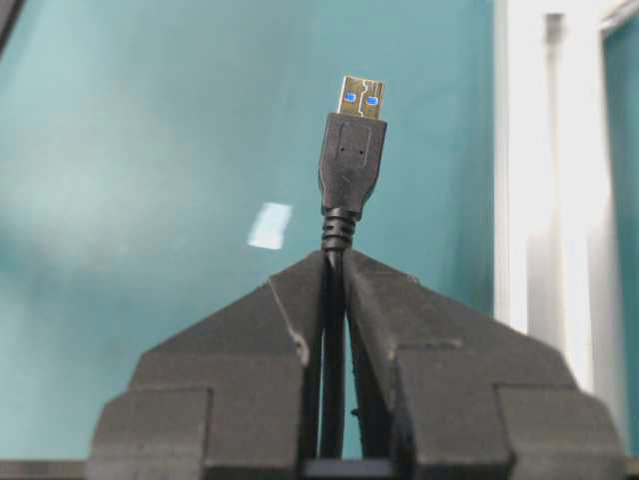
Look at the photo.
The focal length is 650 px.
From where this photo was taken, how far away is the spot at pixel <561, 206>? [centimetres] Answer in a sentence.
Measured from the camera, the spot at pixel <561, 206> is 20.7 centimetres away.
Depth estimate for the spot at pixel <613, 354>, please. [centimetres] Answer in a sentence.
From the viewpoint of this photo, the spot at pixel <613, 354> is 19.7 centimetres away.
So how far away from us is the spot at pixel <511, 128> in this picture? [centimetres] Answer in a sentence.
The range from the camera to the spot at pixel <511, 128> is 21.4 centimetres.
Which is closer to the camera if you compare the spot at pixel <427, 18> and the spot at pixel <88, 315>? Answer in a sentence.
Looking at the spot at pixel <427, 18> and the spot at pixel <88, 315>, what sits nearer the lens is the spot at pixel <88, 315>.
